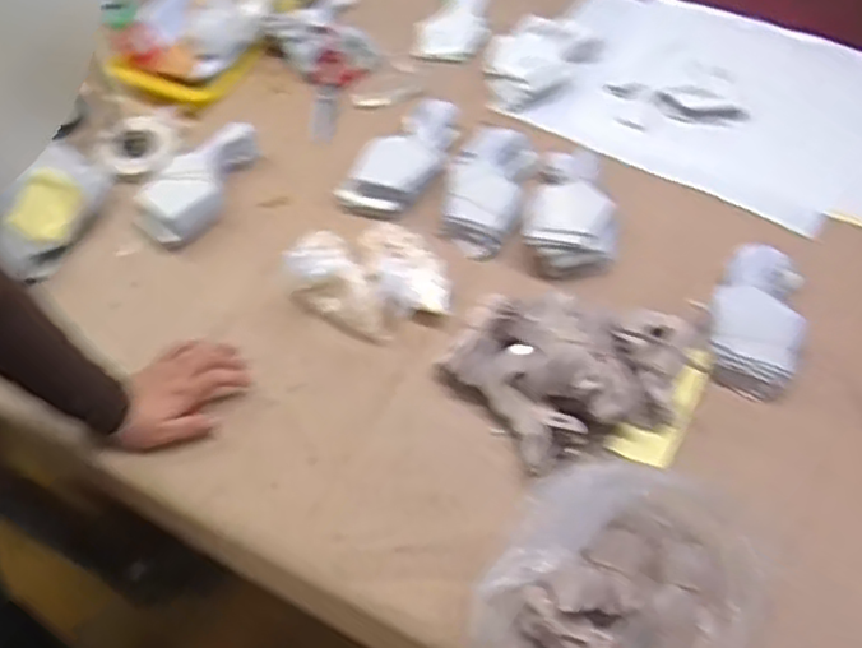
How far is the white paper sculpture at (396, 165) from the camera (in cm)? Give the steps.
Opposite edges: (448, 101), (358, 212)
Physical size ≈ 18.2 cm
Apparent size = √((448 − 358)² + (212 − 101)²) = 143 px
Focal length ≈ 850 px
Depth = focal length × physical size / apparent size = 850 × 18.2 / 143 = 108.2 cm
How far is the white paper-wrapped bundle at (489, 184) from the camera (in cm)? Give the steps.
Opposite edges: (508, 128), (464, 254)
Physical size ≈ 16.6 cm
Apparent size = √((508 − 464)² + (254 − 128)²) = 133 px
Depth = focal length × physical size / apparent size = 850 × 16.6 / 133 = 106.1 cm
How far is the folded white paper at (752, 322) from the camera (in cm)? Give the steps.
Opposite edges: (757, 243), (757, 399)
Physical size ≈ 17.2 cm
Apparent size = 399 − 243 = 156 px
Depth = focal length × physical size / apparent size = 850 × 17.2 / 156 = 93.7 cm
